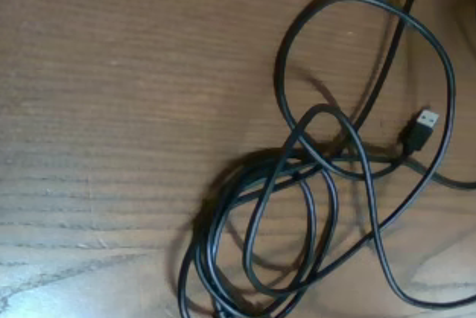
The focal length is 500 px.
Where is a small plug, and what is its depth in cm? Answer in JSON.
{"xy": [414, 136], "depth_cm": 33.4}
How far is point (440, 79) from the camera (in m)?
0.345
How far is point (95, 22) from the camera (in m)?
0.225
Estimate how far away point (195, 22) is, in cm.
24.9
